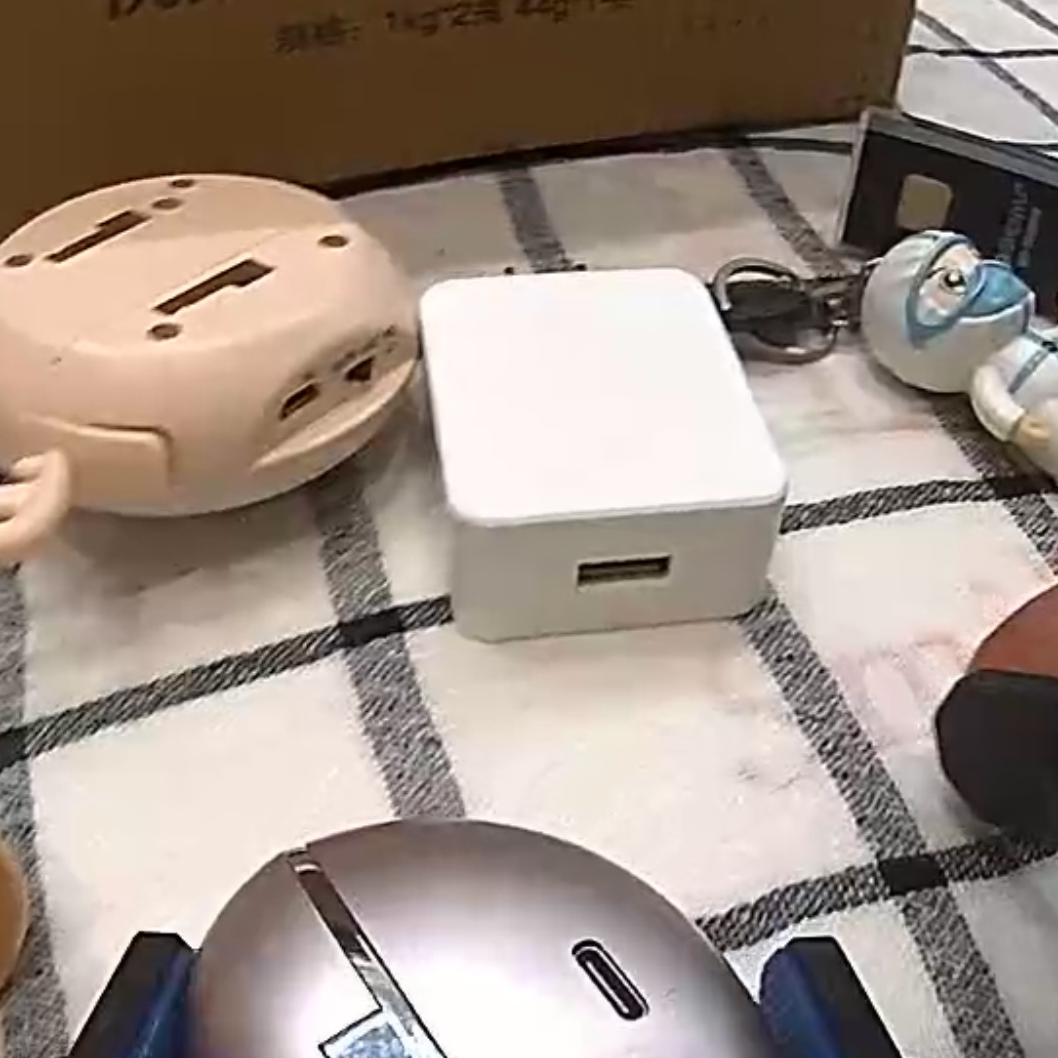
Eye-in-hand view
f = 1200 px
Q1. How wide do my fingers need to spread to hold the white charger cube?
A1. 1.7 inches

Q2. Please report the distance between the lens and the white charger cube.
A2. 5.9 inches

